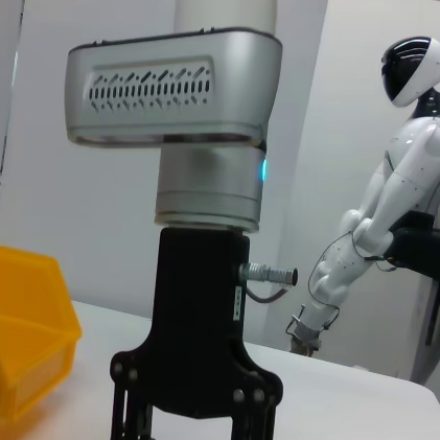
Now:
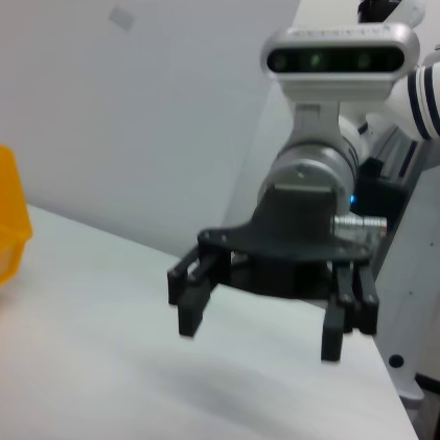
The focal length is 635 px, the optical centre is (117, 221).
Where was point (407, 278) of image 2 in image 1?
out of view
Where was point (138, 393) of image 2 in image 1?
out of view
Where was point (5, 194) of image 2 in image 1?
[53, 299]
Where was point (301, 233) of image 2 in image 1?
moved
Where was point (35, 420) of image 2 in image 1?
out of view
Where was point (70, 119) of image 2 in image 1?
[110, 217]
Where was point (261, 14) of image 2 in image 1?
[275, 99]
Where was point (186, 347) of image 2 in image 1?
hidden
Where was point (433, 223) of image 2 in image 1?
out of view
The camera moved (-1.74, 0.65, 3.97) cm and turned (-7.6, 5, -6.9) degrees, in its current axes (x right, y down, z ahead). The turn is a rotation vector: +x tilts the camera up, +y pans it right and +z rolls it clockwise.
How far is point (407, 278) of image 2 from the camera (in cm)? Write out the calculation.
Match in image 1: out of view, so can't triangulate
Depth ≈ 191.5 cm
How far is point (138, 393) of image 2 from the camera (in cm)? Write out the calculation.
Match in image 1: out of view, so can't triangulate
Depth ≈ 44.1 cm
